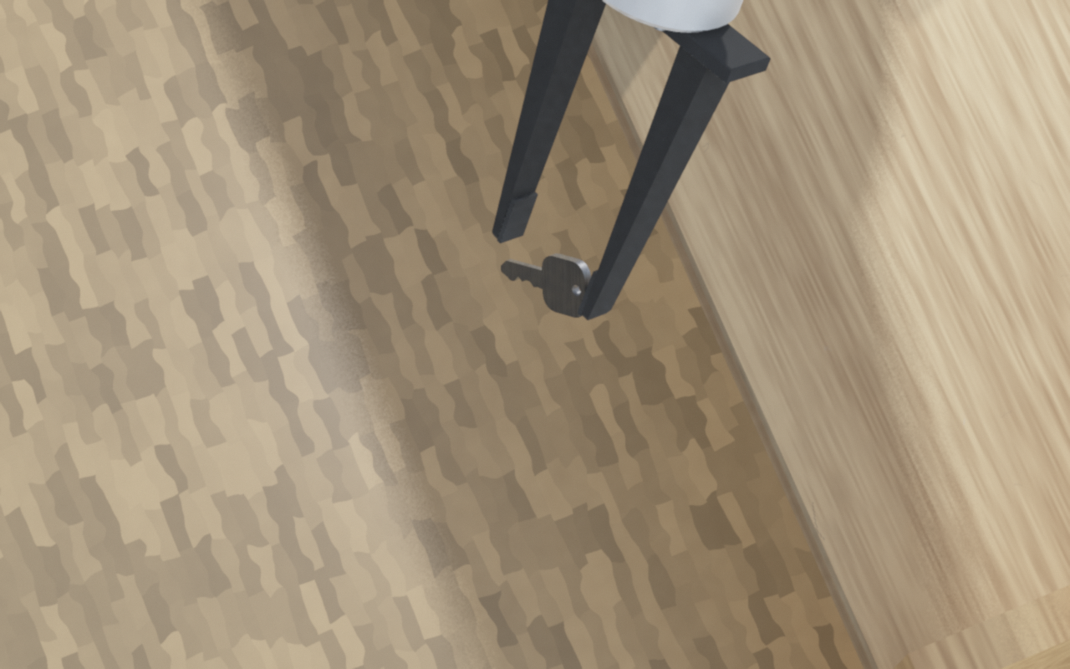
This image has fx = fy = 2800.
Check whether the spot at pixel (297, 502) lies at a greater depth than the key at (554, 280). Return JSON.
Answer:
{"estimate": true}
In this image, is the spot at pixel (598, 1) over 2 ft away from the camera? Return JSON.
Answer:
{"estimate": true}
Distance of the spot at pixel (706, 248) from the lens? Measure in feet. Return JSON.
Answer:
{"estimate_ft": 4.4}
